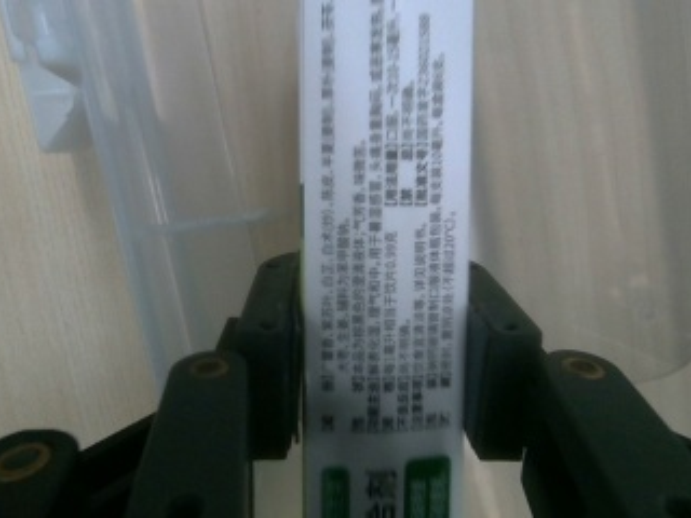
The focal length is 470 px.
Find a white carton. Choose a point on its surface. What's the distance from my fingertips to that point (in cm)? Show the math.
Where the fingertips would meet: at (360, 286), depth ~ 11.2 cm
White carton: at (387, 162), depth ~ 7.9 cm
Ahead = object depth - fingertip depth = 7.9 - 11.2 = -3.3 cm
Right of the fingertips ~ 0.2 cm
Down from the fingertips ~ -2.3 cm
Straight-line distance = sqrt(ahead**2 + right**2 + down**2) = sqrt((-3.3)**2 + 0.2**2 + (-2.3)**2) = 4.0 cm
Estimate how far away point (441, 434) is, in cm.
8.3
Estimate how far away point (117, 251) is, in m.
0.18
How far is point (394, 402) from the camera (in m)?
0.08
